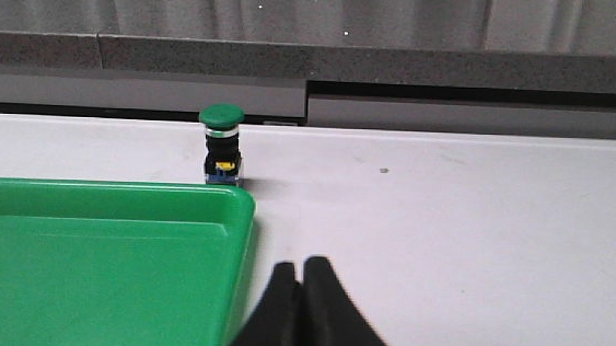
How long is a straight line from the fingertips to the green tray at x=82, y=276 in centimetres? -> Roughly 31.5 cm
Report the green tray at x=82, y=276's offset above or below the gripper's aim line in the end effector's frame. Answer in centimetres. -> Down: 14.6 cm
